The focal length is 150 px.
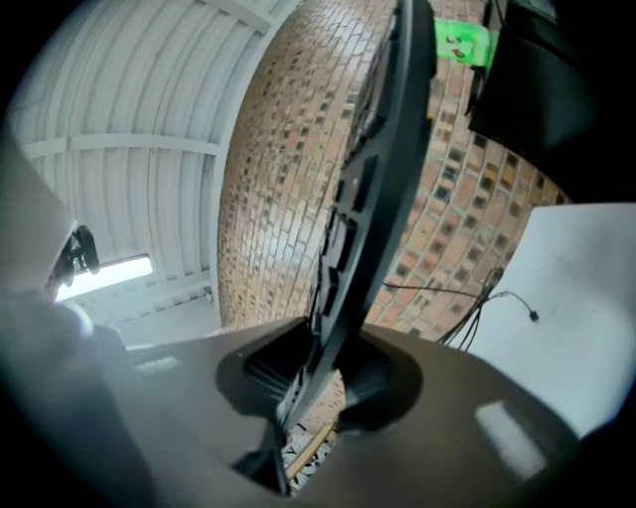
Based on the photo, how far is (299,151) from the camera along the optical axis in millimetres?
621

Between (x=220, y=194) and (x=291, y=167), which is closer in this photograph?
(x=291, y=167)

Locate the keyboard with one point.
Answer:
(383, 160)

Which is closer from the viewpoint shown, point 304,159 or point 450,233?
point 450,233

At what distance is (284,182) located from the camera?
2.296 ft

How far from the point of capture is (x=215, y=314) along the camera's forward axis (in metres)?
1.852

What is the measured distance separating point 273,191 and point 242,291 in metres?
0.888

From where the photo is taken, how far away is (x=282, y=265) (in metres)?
0.811

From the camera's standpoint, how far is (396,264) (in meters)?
0.487

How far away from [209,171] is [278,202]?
124.4cm

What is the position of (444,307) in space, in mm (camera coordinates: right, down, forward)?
(427, 199, 406)

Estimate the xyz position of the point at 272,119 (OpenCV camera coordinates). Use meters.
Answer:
(-0.267, -0.741, 0.678)

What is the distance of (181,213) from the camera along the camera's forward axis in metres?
1.255

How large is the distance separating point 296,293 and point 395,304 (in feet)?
1.623

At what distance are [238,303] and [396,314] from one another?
1374 millimetres

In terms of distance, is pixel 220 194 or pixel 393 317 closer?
pixel 393 317

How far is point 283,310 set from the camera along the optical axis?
0.885 m

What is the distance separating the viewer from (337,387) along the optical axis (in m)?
0.765
